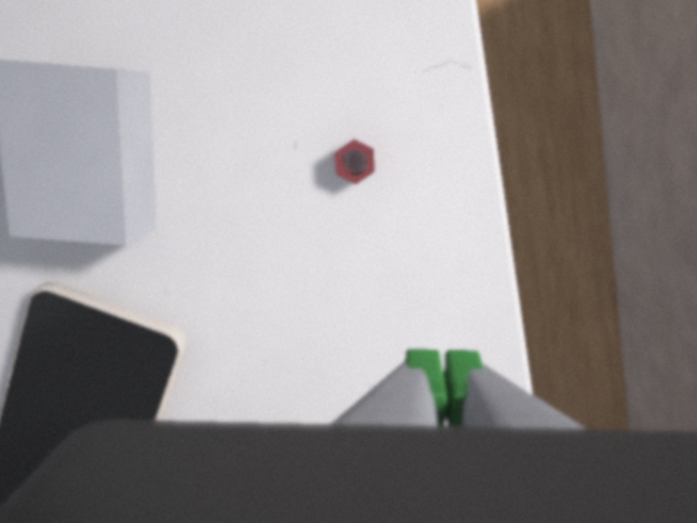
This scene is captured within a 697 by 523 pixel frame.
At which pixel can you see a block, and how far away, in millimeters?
(75, 151), 219 millimeters

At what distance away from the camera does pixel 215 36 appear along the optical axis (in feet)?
0.749

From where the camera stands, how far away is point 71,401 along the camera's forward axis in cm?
27.6

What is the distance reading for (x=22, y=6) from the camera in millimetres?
233

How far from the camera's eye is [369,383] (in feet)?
0.881

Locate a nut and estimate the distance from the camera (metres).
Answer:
(344, 171), 0.231 metres

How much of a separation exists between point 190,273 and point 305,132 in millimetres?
84

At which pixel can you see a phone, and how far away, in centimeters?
(77,378), 27.2 centimeters

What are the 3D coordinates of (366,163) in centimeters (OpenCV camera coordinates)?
(0.8, -4.2, 23.7)

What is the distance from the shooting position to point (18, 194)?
0.227 m

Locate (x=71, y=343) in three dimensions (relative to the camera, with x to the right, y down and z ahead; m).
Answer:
(-0.124, 0.037, 0.267)

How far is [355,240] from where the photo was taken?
9.75 inches

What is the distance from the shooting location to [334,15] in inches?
8.69

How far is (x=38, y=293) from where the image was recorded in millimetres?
261
